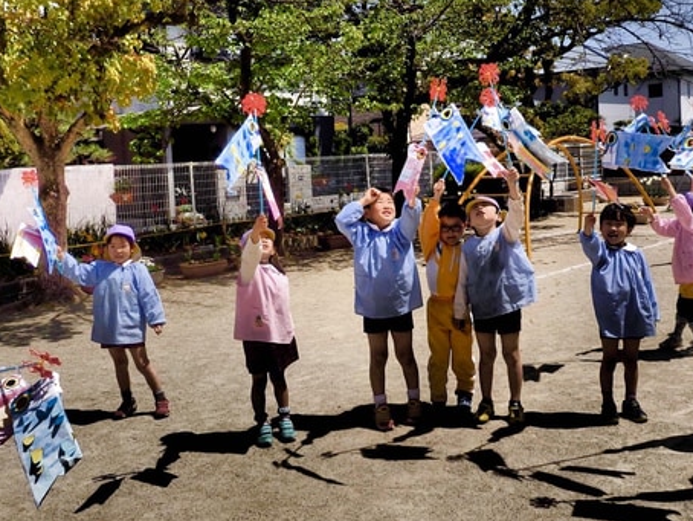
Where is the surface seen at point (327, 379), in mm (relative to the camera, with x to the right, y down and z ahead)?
(-170, 1098, 6708)

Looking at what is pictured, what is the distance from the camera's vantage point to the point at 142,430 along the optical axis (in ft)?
18.4

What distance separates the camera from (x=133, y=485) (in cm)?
464

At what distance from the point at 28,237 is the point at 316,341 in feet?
12.1

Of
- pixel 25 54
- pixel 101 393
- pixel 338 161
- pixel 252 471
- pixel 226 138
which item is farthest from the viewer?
pixel 226 138

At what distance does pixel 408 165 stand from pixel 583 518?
2.55 metres

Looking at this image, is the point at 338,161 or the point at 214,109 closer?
the point at 214,109

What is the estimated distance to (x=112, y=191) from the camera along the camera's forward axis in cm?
1358

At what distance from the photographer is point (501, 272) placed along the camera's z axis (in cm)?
496

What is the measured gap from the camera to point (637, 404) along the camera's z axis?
16.9ft

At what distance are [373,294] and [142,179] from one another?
9849 mm

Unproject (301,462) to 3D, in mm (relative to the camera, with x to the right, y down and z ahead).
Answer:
(-291, 1323, 4822)

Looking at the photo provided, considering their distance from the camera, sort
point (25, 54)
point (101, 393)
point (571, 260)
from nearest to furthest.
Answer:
point (101, 393), point (25, 54), point (571, 260)

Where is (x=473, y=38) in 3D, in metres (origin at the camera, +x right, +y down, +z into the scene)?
(2.95, -5.13, 15.84)

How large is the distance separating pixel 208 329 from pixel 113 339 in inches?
142

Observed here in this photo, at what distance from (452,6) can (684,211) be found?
10166 mm

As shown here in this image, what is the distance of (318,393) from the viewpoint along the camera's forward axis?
248 inches

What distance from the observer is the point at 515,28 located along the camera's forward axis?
51.9 feet

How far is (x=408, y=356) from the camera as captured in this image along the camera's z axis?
5200 mm

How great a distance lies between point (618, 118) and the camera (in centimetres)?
3841

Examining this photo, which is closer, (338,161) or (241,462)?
(241,462)

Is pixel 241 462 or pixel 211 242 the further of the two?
pixel 211 242

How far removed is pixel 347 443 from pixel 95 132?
17.9 meters
